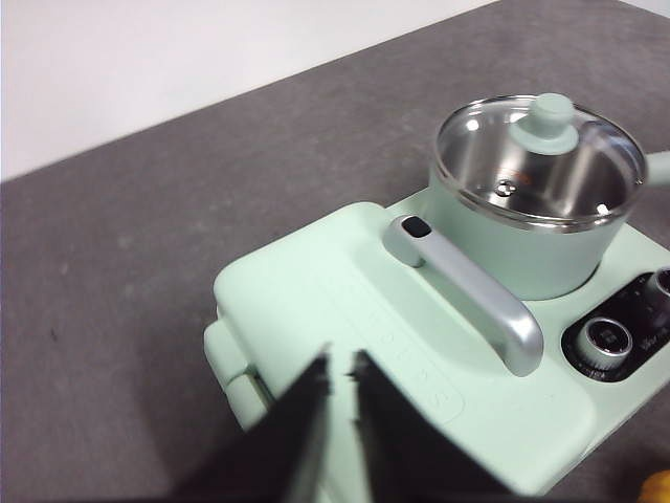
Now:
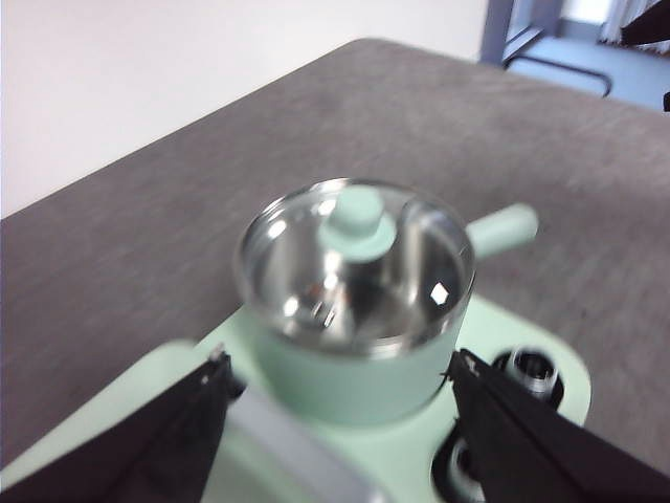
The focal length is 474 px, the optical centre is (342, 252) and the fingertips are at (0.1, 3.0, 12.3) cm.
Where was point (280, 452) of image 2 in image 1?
[456, 274]
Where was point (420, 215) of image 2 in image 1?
[598, 137]
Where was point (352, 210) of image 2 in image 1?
[546, 110]
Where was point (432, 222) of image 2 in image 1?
[608, 145]
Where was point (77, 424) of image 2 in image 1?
[286, 244]
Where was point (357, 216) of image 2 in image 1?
[551, 113]
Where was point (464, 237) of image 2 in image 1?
[640, 157]
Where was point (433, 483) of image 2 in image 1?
[562, 346]
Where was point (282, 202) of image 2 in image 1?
[480, 104]
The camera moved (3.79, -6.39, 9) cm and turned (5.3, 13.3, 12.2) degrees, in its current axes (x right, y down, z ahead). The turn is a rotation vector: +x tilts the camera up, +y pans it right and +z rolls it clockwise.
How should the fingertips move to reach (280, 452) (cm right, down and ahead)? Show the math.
In image 1: (456, 274)
Lens distortion: small
With the camera's turn undone = (456, 274) rotated by (-5.3, -13.3, -12.2) degrees = (352, 304)
Shift in y = 304 - 452 = -148 px
Pixels from centre = 304 - 252 = 52 px
Depth = (focal length · move down - pixels from centre · move ahead) / shift = (474 · (-6.39) - 52 · 9) / (-148) = (-3028.86 - 468) / (-148) = -3496.86 / (-148) = 23.6 cm
Right of the camera = (x - centre x) · depth / focal length = (280 - 342) · 23.6 / 474 = -3.1 cm
Down from the camera = (y - centre y) · depth / focal length = (452 - 252) · 23.6 / 474 = 10.0 cm
Offset = (right, down, depth) - fingertips = (-3.1, 10.0, 23.6) - (0.1, 3.0, 12.3) = (-3.2, 7.0, 11.3) cm
If I closed now, would that point be between the fingertips? no
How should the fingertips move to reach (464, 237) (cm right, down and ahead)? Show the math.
In image 1: (640, 157)
Lens distortion: small
With the camera's turn undone = (640, 157) rotated by (-5.3, -13.3, -12.2) degrees = (483, 166)
Shift in y = 166 - 237 = -71 px
Pixels from centre = 166 - 252 = -86 px
Depth = (focal length · move down - pixels from centre · move ahead) / shift = (474 · (-6.39) - (-86) · 9) / (-71) = (-3028.86 - (-774)) / (-71) = -2254.86 / (-71) = 31.8 cm
Right of the camera = (x - centre x) · depth / focal length = (464 - 342) · 31.8 / 474 = 8.2 cm
Down from the camera = (y - centre y) · depth / focal length = (237 - 252) · 31.8 / 474 = -1.0 cm
Offset = (right, down, depth) - fingertips = (8.2, -1.0, 31.8) - (0.1, 3.0, 12.3) = (8.1, -4.0, 19.5) cm
If I closed now, would that point be between the fingertips? no
